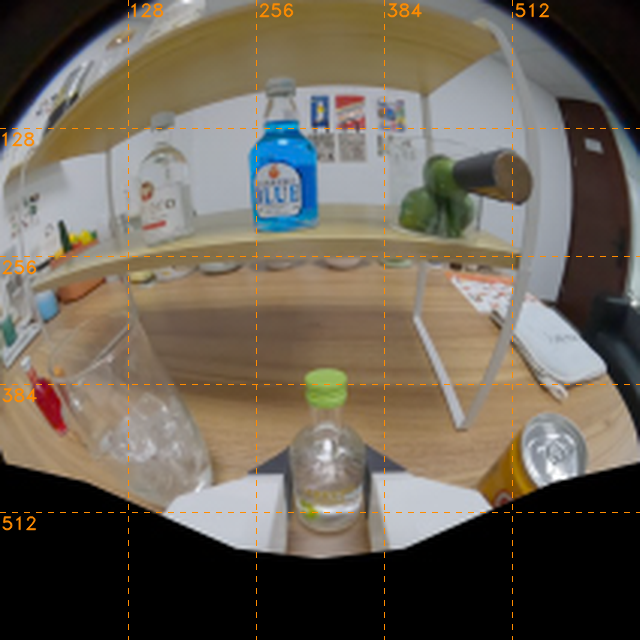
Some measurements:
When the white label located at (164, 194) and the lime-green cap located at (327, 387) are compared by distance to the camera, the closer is the lime-green cap.
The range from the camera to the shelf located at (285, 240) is 4.9 inches.
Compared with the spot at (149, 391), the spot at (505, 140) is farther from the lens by 47.9 inches.
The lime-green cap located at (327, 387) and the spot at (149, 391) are 3.2 inches apart.
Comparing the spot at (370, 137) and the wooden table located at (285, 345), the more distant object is the spot at (370, 137).
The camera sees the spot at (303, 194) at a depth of 5.1 inches.
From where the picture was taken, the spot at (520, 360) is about 10.5 inches away.
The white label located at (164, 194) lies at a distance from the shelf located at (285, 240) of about 3.5 inches.
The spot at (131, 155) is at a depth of 37.2 inches.
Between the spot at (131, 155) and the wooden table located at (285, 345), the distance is 60.5 inches.
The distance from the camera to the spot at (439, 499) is 2.6 inches.
